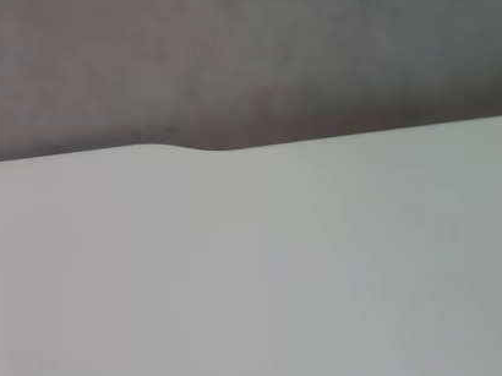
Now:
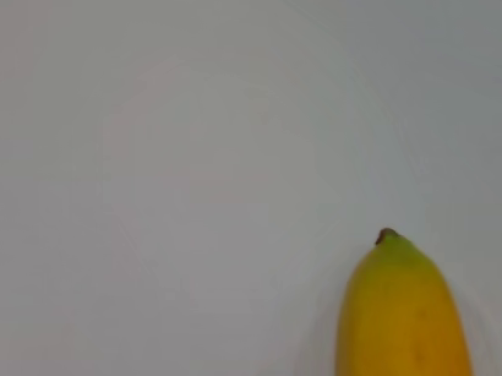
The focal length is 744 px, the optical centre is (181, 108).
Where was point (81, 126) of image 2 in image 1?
[129, 314]
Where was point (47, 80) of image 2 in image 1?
[102, 261]
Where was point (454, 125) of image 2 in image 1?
[498, 371]
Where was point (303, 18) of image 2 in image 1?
[354, 235]
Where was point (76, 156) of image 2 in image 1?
[120, 344]
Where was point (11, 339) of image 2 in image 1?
out of view
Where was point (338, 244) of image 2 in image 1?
out of view
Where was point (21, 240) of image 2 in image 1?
out of view
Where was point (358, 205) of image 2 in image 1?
out of view
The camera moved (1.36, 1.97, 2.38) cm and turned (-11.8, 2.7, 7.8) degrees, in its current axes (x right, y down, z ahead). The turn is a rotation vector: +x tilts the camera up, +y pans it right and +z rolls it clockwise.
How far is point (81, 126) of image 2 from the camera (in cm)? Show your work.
Match in image 1: (129, 314)
Lens distortion: small
Without the rotation = (129, 314) rotated by (11.8, -2.7, -7.8) degrees = (113, 164)
Disparity in y = 164 - 126 = 38 px
Pixels from centre = 164 - 108 = 56 px
Depth = (focal length * move down - pixels from centre * move ahead) / disparity = (744 * 1.97 - 56 * 2.38) / 38 = (1465.68 - 133.28) / 38 = 1332.4 / 38 = 35.1 cm
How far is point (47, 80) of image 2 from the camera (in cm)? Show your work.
Match in image 1: (102, 261)
Lens distortion: small
Without the rotation = (102, 261) rotated by (11.8, -2.7, -7.8) degrees = (79, 118)
Disparity in y = 118 - 80 = 38 px
Pixels from centre = 118 - 108 = 10 px
Depth = (focal length * move down - pixels from centre * move ahead) / disparity = (744 * 1.97 - 10 * 2.38) / 38 = (1465.68 - 23.8) / 38 = 1441.88 / 38 = 37.9 cm
